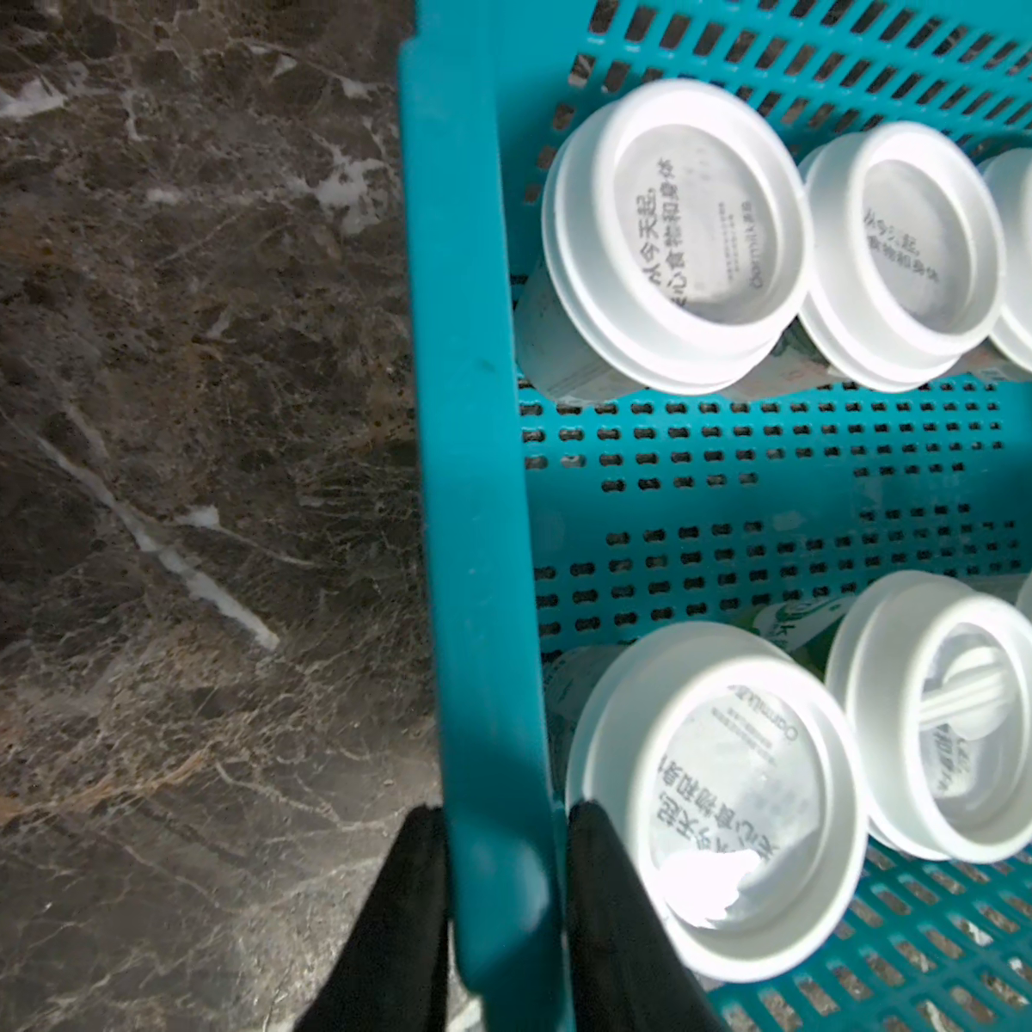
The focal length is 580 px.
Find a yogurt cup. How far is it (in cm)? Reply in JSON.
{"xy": [666, 288], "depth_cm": 13.9}
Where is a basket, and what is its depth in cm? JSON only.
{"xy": [648, 510], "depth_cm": 21.2}
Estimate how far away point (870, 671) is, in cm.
14.1
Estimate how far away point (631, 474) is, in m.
0.210
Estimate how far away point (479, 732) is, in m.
0.082
